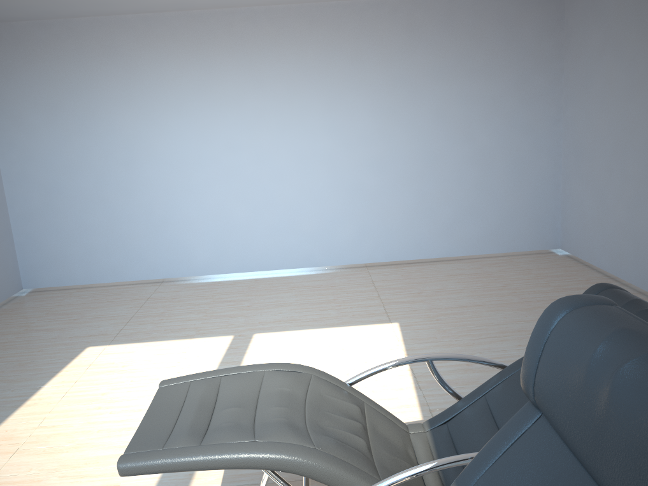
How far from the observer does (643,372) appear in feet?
3.36

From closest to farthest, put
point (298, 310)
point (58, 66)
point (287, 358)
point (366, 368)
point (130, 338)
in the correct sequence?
point (366, 368) < point (287, 358) < point (130, 338) < point (298, 310) < point (58, 66)

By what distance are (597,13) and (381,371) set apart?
4.74 m

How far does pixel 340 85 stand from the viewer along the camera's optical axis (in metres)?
6.20

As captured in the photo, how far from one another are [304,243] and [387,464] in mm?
4563

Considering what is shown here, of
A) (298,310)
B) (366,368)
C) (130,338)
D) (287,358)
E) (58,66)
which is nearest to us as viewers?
(366,368)

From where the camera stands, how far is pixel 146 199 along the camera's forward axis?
20.9ft

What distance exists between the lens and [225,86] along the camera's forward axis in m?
6.15

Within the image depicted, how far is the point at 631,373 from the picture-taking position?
105 cm

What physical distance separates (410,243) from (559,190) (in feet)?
5.96

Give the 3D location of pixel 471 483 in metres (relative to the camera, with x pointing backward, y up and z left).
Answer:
(-1.41, -0.60, -0.37)

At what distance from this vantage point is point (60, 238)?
6.43 m

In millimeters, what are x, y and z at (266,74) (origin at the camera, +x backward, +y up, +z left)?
(-6142, 1828, 623)

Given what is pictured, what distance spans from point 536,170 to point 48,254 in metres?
5.66

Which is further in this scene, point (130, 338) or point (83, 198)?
point (83, 198)

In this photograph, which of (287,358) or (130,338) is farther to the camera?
(130,338)

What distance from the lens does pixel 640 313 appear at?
2079 millimetres

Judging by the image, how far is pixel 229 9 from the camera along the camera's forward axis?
5.99 meters

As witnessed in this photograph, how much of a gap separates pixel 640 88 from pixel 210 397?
4572 millimetres

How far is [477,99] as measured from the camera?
6.28 m

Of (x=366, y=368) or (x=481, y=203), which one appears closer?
(x=366, y=368)

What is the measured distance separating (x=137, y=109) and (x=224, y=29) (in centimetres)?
128

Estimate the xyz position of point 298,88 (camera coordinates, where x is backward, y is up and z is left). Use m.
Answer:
(-6.18, 1.69, 0.28)
